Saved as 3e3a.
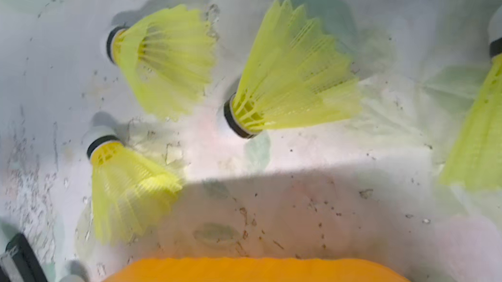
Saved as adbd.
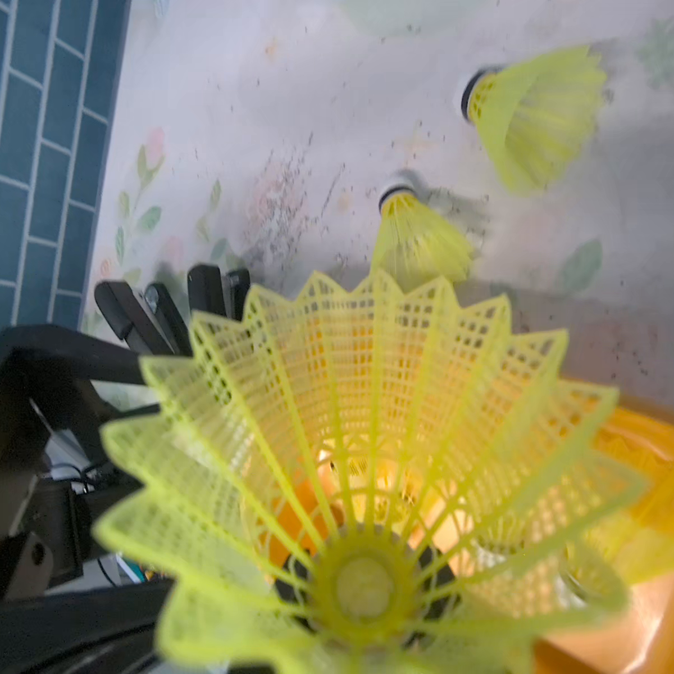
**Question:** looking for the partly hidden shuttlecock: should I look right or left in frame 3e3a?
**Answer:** left

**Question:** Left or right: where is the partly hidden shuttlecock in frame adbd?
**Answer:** right

